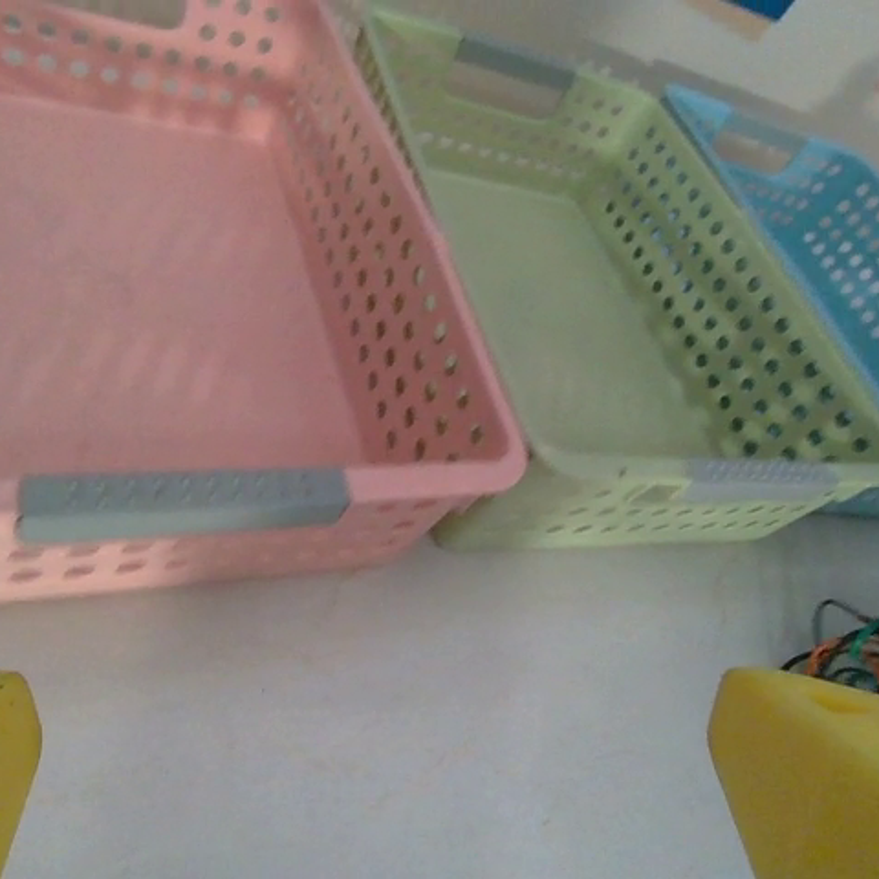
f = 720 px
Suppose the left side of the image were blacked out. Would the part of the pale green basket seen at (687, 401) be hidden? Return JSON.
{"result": "no"}

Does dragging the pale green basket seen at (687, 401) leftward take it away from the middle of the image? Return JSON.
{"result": "no"}

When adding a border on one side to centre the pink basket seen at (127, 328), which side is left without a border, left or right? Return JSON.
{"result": "right"}

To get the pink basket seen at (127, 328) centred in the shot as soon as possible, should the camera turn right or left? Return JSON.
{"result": "left"}

